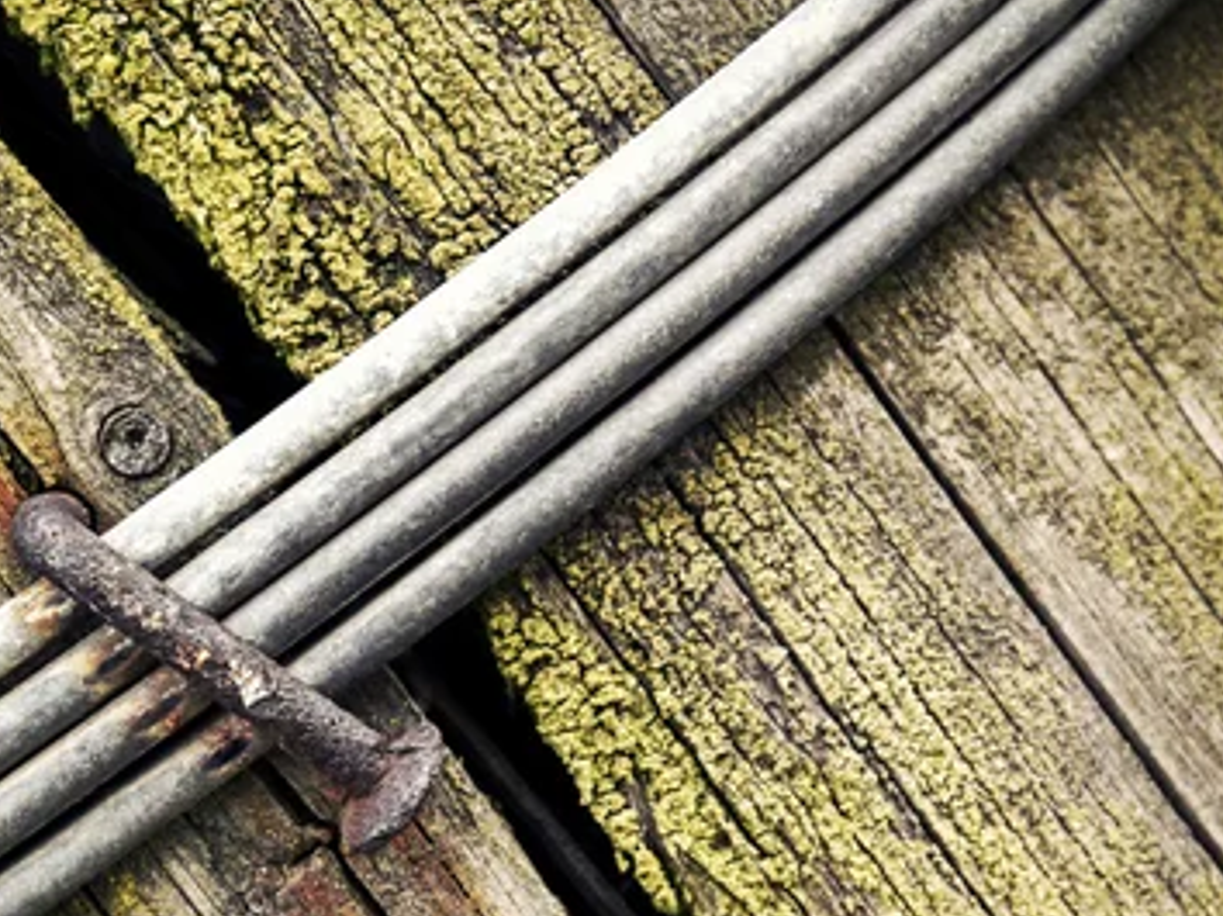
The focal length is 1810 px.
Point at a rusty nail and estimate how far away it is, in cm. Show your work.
Position in the image: (236, 672)
Edges: (15, 513), (416, 807)
Size in pixels = √((416 − 15)² + (807 − 513)²) = 497 px
Actual size ≈ 5.5 cm
Depth = focal length × actual size / size in pixels = 1810 × 5.5 / 497 = 20.0 cm
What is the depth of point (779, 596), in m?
0.23
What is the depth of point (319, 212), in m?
0.22
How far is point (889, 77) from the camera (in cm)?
21.3
